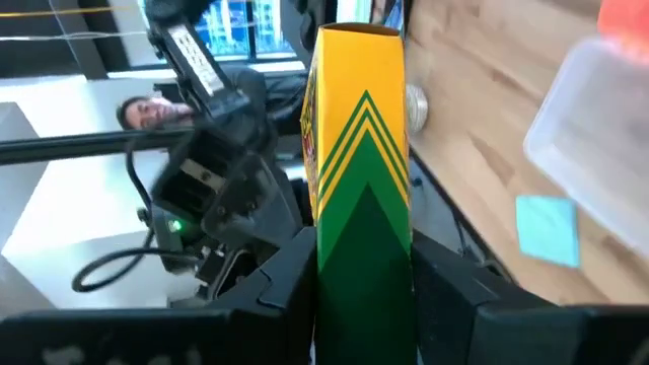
Tell me the distance from the camera to the spot at (478, 200).
A. 0.753 m B. 0.340 m C. 0.229 m D. 0.506 m
=> D. 0.506 m
Please tell me whether the spot at (576, 141) or the spot at (502, 90) is farther from the camera.
A. the spot at (502, 90) B. the spot at (576, 141)
=> A. the spot at (502, 90)
The spot at (24, 259) — depth?
A. 3.699 m B. 7.378 m C. 0.930 m D. 1.854 m
=> D. 1.854 m
Could you check which is nearer to the camera, the spot at (519, 21) or the spot at (477, 215)?
A. the spot at (477, 215) B. the spot at (519, 21)
=> B. the spot at (519, 21)
